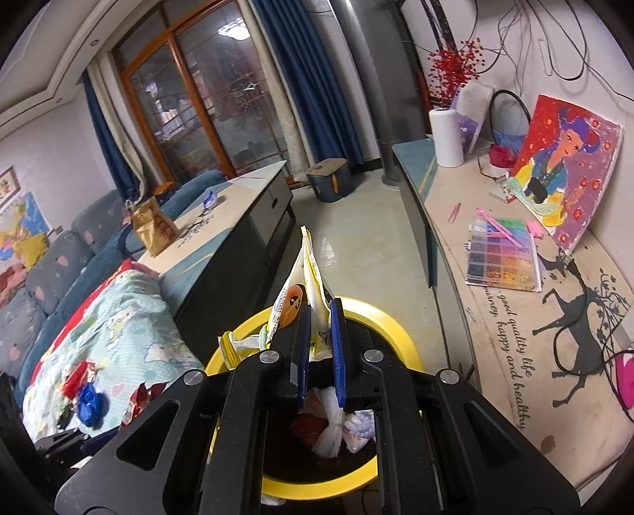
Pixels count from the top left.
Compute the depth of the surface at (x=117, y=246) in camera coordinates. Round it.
About 6ft from the camera.
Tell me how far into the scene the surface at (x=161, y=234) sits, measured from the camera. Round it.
Its depth is about 3ft.
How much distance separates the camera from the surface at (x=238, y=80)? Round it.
It's about 6ft away.
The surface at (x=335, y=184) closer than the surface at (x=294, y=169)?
yes
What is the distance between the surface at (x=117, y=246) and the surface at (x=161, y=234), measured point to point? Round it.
The distance is about 5ft.
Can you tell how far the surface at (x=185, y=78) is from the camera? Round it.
The camera is 6ft from the surface at (x=185, y=78).
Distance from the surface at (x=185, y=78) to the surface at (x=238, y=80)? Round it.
Best guess: 2ft.
